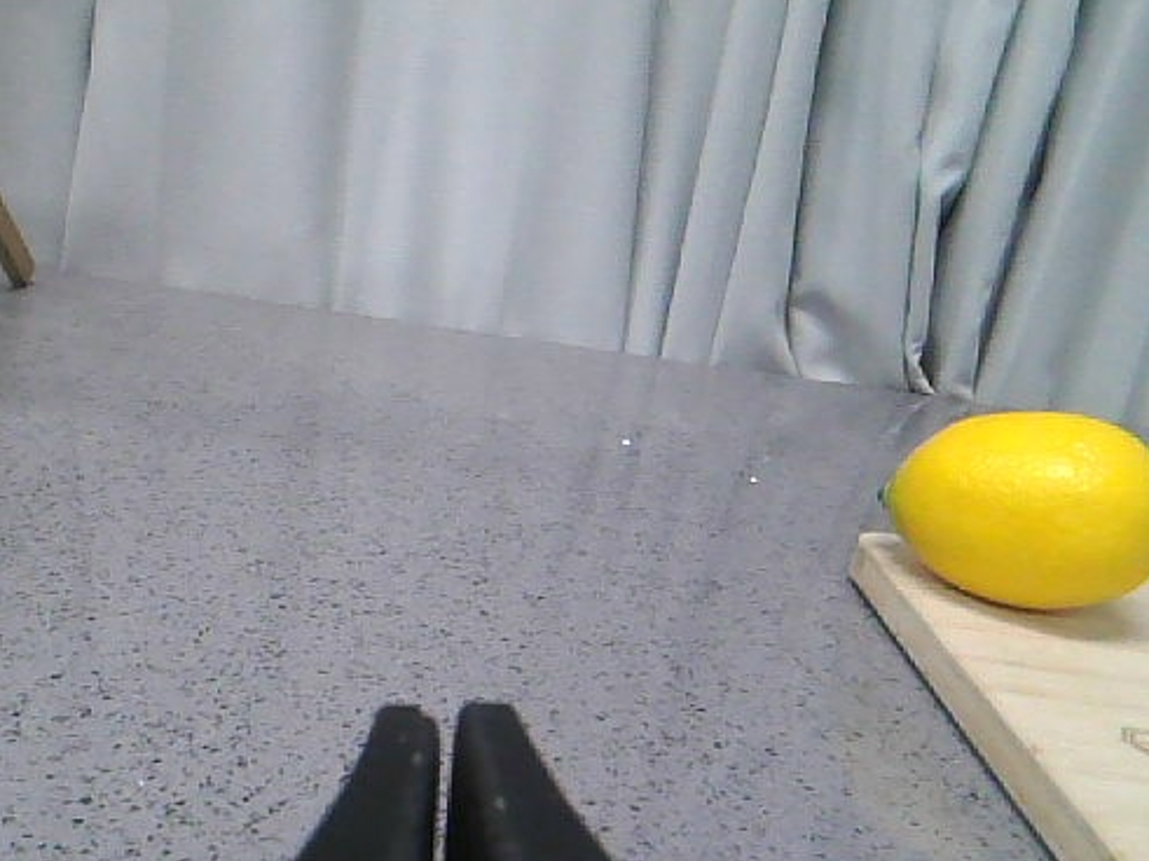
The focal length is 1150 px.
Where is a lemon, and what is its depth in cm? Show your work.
Location: (1047, 511)
Edges: (1037, 412), (1037, 607)
Size in the image = 607 − 412 = 195 px
Physical size ≈ 6.4 cm
Distance = focal length × physical size / size in the image = 1150 × 6.4 / 195 = 37.7 cm
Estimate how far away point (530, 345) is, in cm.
75.6
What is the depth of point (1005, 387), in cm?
76.8
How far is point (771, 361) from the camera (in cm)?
77.3
